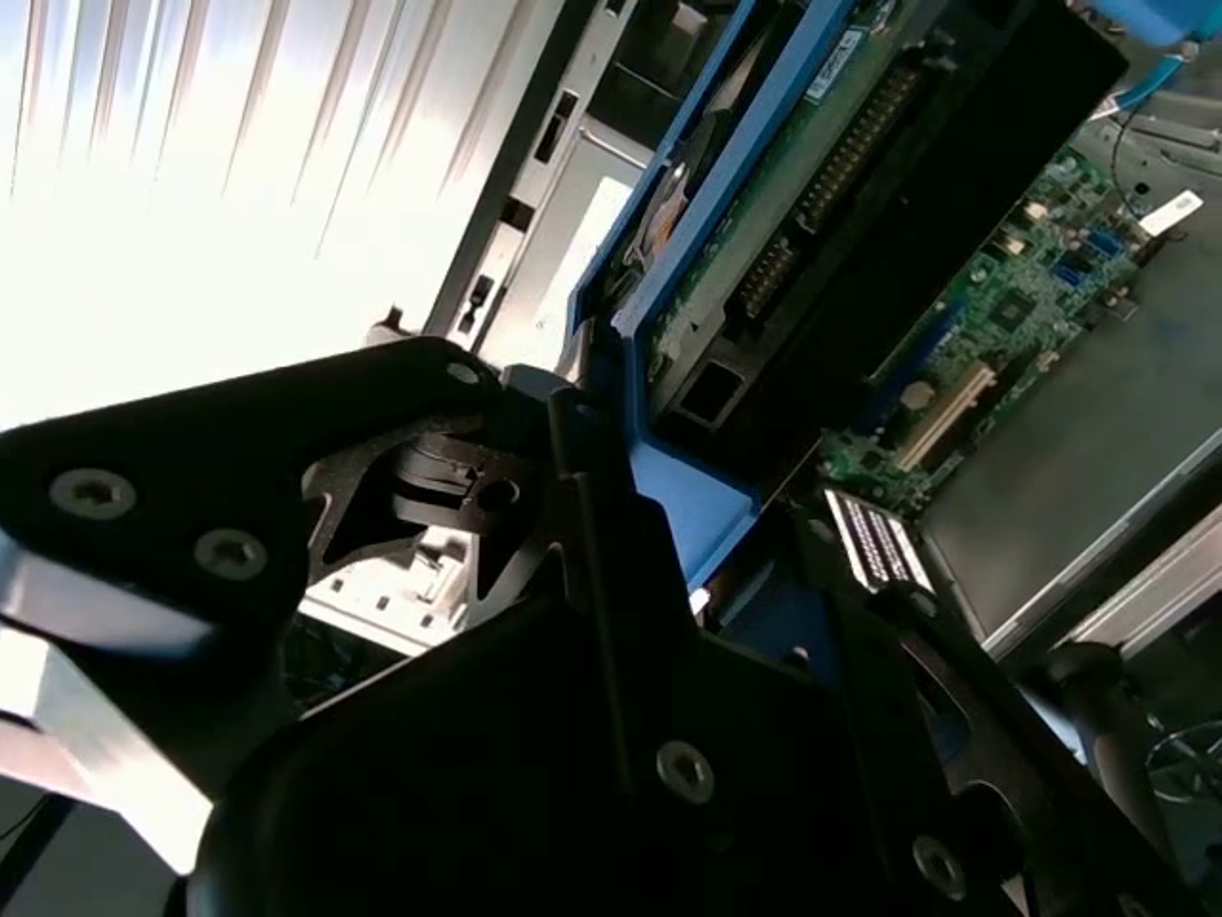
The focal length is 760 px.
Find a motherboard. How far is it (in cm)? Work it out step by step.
Position in the image: (1054, 272)
Edge pixels: (873, 500), (1123, 199)
Size in the image = √((1123 - 873)² + (500 - 199)²) = 391 px
Real size ≈ 23.4 cm
Depth = focal length × real size / size in the image = 760 × 23.4 / 391 = 45.5 cm
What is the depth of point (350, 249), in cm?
47.7
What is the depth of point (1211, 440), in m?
0.336
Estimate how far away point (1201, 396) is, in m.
0.376
